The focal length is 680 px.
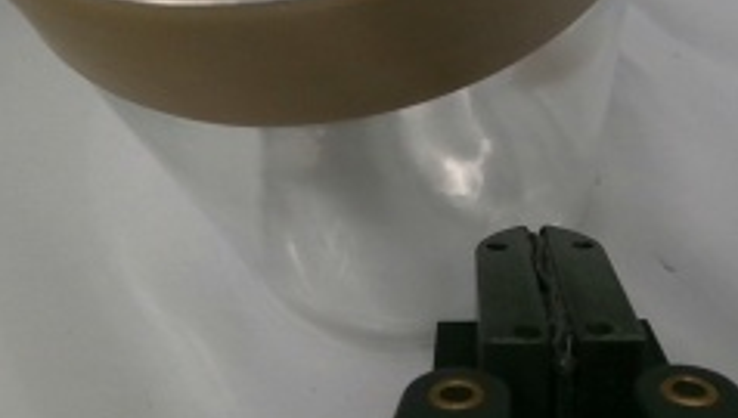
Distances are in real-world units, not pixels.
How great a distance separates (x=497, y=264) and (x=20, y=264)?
0.12 meters

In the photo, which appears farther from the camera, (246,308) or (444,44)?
(246,308)

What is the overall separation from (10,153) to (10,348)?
0.05 metres

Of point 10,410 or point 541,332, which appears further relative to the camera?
point 10,410

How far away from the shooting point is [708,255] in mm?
133

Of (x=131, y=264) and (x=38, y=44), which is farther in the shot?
(x=38, y=44)

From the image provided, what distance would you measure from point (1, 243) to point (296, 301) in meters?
0.07

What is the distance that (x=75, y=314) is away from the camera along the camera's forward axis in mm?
155

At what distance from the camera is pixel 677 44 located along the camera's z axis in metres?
0.16

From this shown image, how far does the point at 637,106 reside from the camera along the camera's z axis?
15.4cm

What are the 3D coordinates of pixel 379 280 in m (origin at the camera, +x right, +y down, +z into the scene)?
(0.003, 0.015, 0.144)

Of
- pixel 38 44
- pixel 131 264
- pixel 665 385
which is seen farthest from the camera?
pixel 38 44

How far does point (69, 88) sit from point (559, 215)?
13.0 cm

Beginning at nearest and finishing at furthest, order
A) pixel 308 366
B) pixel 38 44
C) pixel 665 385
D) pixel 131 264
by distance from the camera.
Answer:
1. pixel 665 385
2. pixel 308 366
3. pixel 131 264
4. pixel 38 44

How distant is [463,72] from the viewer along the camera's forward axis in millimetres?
70

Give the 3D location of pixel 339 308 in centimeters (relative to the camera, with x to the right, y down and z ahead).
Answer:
(-0.6, 2.1, 14.2)

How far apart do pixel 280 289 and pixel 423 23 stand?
0.09 m

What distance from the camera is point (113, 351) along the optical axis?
0.15m

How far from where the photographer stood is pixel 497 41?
0.07m

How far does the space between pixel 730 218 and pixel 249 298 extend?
0.10 m

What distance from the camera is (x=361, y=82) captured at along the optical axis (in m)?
0.07

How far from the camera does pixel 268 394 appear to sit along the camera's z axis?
0.14 meters

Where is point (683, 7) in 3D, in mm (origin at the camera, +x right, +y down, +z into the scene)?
(81, -52, 165)
